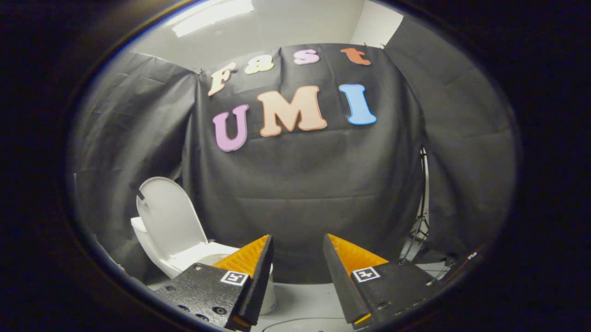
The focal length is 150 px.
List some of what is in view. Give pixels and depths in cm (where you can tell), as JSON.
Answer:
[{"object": "white toilet bowl", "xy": [198, 258]}, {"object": "black cloth wall", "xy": [304, 184], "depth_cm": 74.7}, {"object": "metal stand", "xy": [422, 207], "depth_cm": 72.9}, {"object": "toilet lid", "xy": [170, 216]}, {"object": "thin cable", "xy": [305, 318]}, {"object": "pale floor", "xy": [300, 299]}]

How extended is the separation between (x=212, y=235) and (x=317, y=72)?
4.896ft

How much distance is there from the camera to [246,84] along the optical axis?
0.857 m

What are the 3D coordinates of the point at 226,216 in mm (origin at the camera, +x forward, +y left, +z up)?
(824, 469, -347)

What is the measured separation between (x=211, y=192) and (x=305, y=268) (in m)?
0.837

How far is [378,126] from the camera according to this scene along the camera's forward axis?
69.3 centimetres

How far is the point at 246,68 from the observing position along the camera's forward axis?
87.7 cm

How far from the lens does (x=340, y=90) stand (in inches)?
28.94

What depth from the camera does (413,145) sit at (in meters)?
0.695

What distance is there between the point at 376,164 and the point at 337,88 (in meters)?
0.547

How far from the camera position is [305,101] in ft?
2.506

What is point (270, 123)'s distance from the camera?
79.9 cm

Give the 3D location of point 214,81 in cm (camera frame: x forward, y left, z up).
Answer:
(95.8, 78.9, 92.9)

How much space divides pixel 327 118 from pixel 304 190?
44.6 cm

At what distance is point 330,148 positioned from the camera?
73.7cm
